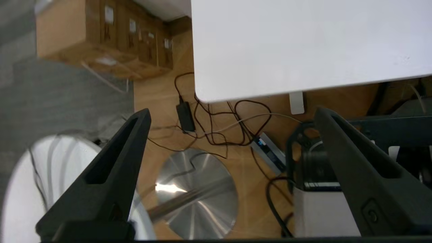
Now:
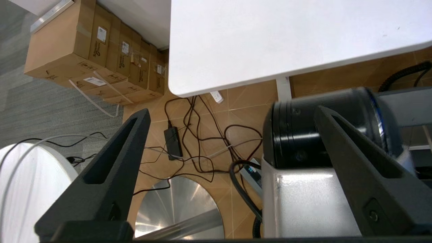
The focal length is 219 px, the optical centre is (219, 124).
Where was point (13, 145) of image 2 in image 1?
[55, 138]
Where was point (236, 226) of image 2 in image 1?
[248, 190]
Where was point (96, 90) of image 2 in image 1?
[106, 69]
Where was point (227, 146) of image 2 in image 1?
[238, 121]
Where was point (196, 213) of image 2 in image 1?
[210, 180]
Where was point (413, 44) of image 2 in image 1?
[417, 73]
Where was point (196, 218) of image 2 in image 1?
[211, 185]
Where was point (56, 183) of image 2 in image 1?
hidden
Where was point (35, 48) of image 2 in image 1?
[45, 32]
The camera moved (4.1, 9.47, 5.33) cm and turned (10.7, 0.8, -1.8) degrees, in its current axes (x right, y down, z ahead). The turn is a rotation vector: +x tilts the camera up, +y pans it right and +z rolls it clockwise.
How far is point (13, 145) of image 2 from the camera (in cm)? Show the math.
Match in image 1: (55, 138)
Lens distortion: small
Corrected for the turn = (55, 138) rotated by (-10.7, -0.8, 1.8) degrees = (44, 175)
Shift in x = 44 - 13 = 31 px
Pixels from centre = 44 - 219 = -175 px
Depth = (focal length * move right - pixels from centre * move ahead) / shift = (219 * 4.1 - (-175) * 5.33) / 31 = (897.9 - (-932.75)) / 31 = 1830.65 / 31 = 59.1 cm
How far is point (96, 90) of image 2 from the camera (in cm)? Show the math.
Match in image 1: (106, 69)
Lens distortion: small
Corrected for the turn = (106, 69) rotated by (-10.7, -0.8, 1.8) degrees = (107, 107)
Shift in y = 107 - 90 = 17 px
Pixels from centre = 107 - 124 = -17 px
Depth = (focal length * move down - pixels from centre * move ahead) / shift = (219 * 9.47 - (-17) * 5.33) / 17 = (2073.93 - (-90.61)) / 17 = 2164.54 / 17 = 127.3 cm
